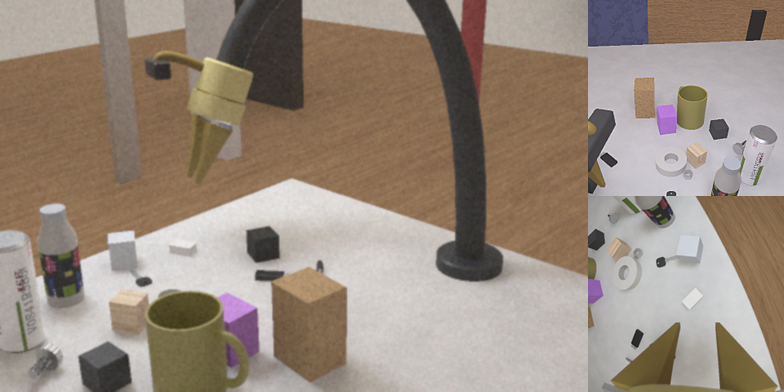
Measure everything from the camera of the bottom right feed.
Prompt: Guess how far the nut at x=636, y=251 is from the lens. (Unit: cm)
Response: The depth is 28.0 centimetres.

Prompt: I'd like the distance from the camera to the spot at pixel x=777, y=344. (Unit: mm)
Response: Approximately 731 millimetres.

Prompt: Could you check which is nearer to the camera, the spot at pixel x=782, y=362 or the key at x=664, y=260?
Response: The key at x=664, y=260 is closer to the camera.

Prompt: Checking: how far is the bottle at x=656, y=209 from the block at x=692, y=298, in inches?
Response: 6.7 inches

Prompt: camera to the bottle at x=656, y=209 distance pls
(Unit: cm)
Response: The camera is 20.5 centimetres from the bottle at x=656, y=209.

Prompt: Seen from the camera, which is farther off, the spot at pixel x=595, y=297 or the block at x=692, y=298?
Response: The spot at pixel x=595, y=297 lies farther out.

